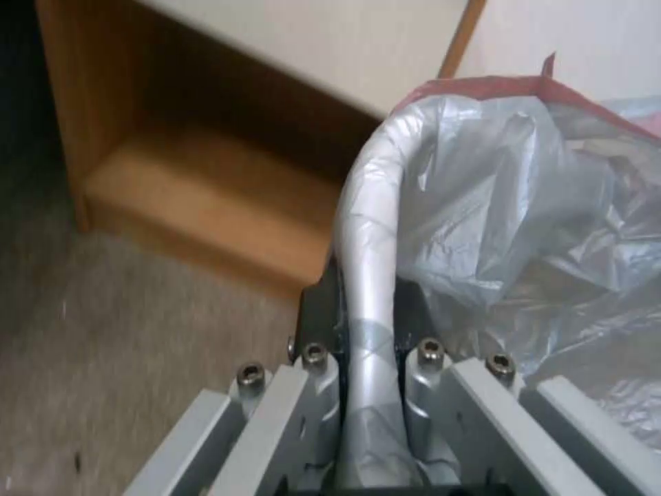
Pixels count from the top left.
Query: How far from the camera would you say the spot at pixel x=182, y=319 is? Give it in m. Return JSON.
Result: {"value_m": 0.468}
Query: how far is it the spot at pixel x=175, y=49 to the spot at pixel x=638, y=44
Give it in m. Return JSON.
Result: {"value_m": 0.822}
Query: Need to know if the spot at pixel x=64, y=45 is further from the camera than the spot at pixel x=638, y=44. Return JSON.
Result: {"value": false}
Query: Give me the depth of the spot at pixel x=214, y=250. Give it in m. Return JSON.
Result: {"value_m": 0.486}
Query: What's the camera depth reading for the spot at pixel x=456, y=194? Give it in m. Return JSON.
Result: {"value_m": 0.165}
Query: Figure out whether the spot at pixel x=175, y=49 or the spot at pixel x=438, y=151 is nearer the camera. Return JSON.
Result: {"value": "spot at pixel x=438, y=151"}
